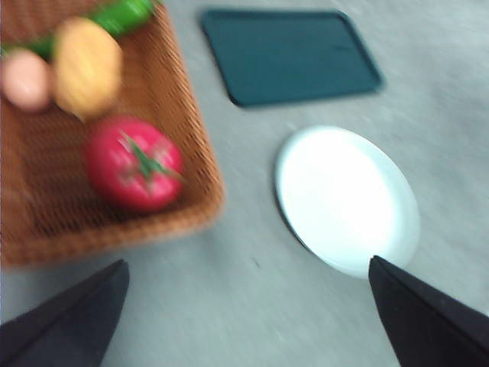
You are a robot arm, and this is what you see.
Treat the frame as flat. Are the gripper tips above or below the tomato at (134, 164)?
below
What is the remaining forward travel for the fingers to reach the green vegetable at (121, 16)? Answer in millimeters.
approx. 306 mm
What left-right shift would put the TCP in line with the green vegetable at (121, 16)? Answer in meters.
0.14 m to the left
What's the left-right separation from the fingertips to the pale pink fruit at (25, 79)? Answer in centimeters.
21 cm to the left
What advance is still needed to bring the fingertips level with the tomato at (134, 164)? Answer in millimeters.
approx. 172 mm
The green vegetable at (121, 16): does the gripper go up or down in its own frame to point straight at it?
up
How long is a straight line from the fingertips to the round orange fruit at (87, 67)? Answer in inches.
approx. 11 in
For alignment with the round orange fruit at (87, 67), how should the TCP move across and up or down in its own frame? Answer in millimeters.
150 mm to the left; 59 mm up
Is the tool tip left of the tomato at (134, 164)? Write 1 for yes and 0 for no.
0
